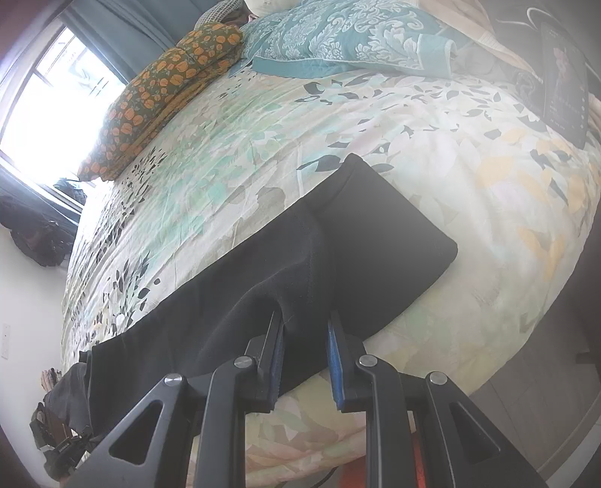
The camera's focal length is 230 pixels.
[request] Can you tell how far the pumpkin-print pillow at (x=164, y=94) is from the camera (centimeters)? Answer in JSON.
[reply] {"estimate_cm": 64}
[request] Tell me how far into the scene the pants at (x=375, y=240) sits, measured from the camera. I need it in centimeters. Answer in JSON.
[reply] {"estimate_cm": 16}
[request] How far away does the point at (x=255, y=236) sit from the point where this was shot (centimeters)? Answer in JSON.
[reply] {"estimate_cm": 21}
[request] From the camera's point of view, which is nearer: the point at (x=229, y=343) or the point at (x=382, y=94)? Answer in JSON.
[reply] {"estimate": "point at (x=229, y=343)"}
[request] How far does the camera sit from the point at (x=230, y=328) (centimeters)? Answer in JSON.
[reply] {"estimate_cm": 17}
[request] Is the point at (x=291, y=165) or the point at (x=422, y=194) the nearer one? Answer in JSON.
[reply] {"estimate": "point at (x=422, y=194)"}
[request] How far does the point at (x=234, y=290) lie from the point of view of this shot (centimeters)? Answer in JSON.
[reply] {"estimate_cm": 20}
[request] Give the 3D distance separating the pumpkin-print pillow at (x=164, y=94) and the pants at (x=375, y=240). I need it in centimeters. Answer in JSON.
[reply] {"estimate_cm": 102}
